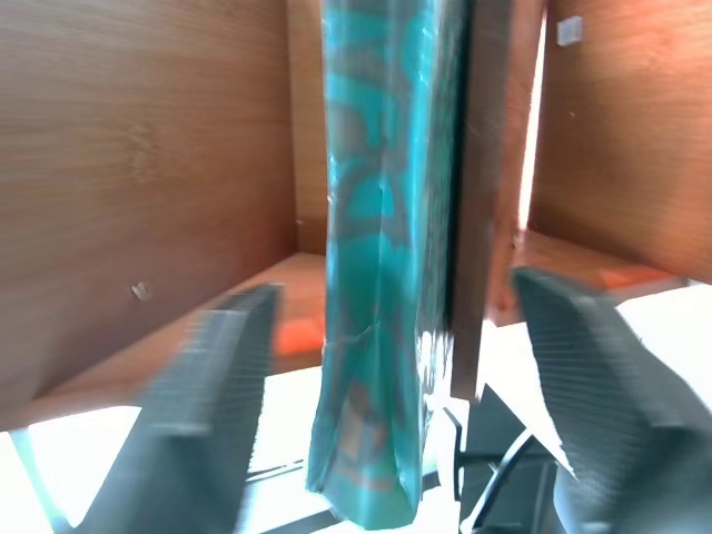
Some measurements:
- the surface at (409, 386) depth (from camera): 8.5 cm
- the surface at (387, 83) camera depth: 8.0 cm
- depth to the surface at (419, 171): 8.1 cm
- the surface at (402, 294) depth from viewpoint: 8.3 cm
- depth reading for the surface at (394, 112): 8.1 cm
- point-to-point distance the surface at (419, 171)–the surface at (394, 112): 1.2 cm
